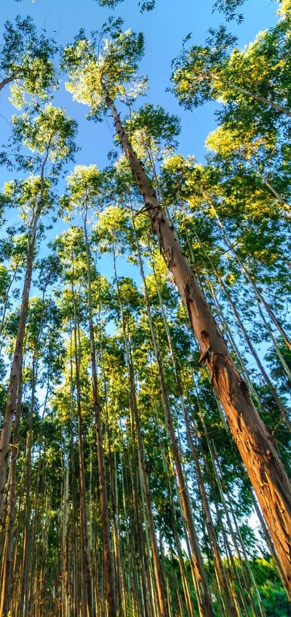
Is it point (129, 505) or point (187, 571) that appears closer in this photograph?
point (129, 505)

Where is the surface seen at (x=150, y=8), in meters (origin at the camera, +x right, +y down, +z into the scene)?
(0.07, -4.48, 4.43)

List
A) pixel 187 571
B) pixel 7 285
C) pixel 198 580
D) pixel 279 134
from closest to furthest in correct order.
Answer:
pixel 198 580
pixel 279 134
pixel 7 285
pixel 187 571

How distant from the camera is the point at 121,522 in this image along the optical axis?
37.4 ft

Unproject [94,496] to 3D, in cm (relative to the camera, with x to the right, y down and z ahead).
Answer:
(-189, 695, 1095)

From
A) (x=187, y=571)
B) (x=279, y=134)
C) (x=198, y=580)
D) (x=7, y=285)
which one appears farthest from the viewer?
(x=187, y=571)

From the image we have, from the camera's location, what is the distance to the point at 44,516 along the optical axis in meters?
10.7

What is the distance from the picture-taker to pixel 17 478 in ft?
35.5

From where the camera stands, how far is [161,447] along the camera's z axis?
7.63 metres

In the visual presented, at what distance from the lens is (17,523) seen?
9.63 meters

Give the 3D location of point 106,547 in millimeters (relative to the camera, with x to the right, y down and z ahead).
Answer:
(-565, 3425, 4246)

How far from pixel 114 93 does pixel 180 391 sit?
6741mm

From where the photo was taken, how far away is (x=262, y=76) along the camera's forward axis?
7391mm

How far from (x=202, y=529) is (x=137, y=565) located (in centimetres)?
380

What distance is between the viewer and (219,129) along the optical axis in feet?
33.2

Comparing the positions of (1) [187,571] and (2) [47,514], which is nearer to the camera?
(2) [47,514]

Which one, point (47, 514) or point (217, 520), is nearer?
point (217, 520)

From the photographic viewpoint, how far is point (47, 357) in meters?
9.58

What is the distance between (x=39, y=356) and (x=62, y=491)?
189 inches

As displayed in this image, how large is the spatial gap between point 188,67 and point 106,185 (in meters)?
3.69

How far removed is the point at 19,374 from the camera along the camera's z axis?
4.17 meters

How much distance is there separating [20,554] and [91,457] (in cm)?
527

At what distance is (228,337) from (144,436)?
15.5ft
